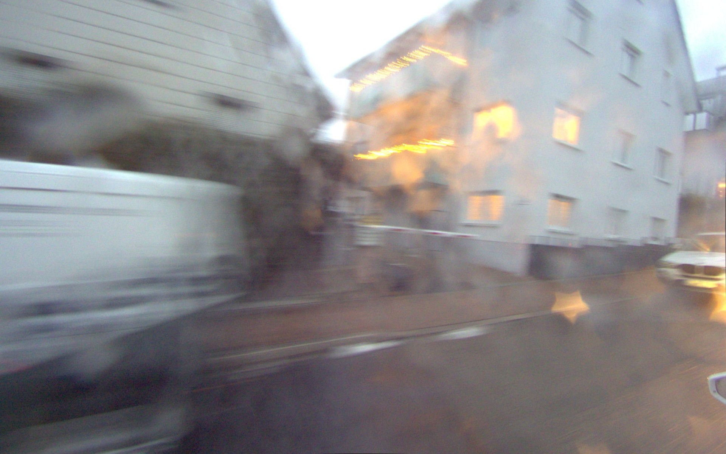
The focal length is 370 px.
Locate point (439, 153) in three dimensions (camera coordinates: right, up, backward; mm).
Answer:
(2571, 2525, -12895)

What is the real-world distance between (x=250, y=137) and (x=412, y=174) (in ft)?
24.7

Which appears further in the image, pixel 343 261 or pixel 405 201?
pixel 405 201

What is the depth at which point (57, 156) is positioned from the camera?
451 centimetres

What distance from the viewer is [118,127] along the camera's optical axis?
4829 millimetres

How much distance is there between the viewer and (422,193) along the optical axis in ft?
47.1

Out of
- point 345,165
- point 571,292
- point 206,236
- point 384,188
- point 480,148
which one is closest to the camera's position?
point 206,236

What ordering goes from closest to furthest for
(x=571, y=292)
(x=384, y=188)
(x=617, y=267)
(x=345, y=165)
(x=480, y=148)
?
(x=345, y=165)
(x=571, y=292)
(x=480, y=148)
(x=617, y=267)
(x=384, y=188)

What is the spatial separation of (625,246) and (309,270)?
11565mm

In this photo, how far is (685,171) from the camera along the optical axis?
29551mm

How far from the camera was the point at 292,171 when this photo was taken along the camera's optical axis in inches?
244

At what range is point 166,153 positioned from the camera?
5.01m

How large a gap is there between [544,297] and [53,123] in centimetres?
886

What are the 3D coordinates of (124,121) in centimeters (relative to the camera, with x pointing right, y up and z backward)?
(-314, 136, -485)

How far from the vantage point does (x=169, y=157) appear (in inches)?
198

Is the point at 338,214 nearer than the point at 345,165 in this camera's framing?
No

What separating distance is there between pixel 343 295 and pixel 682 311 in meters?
6.55

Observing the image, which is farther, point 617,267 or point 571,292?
point 617,267

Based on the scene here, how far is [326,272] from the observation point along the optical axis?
7.10 m

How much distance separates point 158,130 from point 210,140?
2.21ft

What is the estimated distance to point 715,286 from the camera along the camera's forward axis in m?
7.98

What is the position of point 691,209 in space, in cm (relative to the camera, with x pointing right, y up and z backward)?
(1424, 87, -1628)

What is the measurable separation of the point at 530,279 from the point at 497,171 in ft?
10.7
